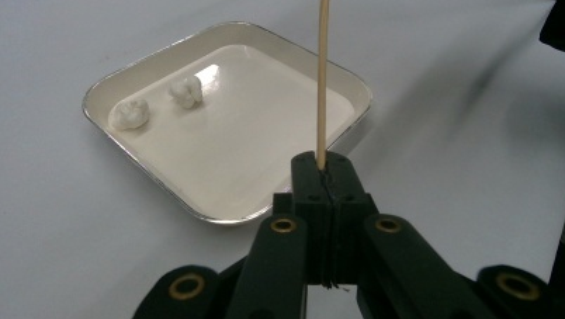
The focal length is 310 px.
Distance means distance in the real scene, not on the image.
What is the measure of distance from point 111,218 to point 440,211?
0.18m

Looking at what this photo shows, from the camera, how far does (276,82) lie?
23.8cm

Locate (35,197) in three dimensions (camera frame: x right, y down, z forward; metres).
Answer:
(-0.137, 0.021, 0.170)

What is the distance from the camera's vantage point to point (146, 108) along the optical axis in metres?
0.20

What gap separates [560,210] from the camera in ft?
0.59

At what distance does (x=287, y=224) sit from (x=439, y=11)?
35.8cm

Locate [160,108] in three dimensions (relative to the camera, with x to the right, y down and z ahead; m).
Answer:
(-0.085, -0.035, 0.214)

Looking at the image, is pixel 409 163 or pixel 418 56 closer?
pixel 409 163

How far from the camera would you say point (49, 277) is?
0.474 feet

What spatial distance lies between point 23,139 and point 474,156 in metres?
0.29

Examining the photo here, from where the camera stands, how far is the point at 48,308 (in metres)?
0.14

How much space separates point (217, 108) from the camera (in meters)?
0.22

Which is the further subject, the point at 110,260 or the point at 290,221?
the point at 110,260

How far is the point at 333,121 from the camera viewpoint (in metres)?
0.21

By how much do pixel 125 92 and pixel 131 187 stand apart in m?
0.08

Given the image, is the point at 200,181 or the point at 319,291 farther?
the point at 200,181

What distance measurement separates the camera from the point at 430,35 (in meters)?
0.30

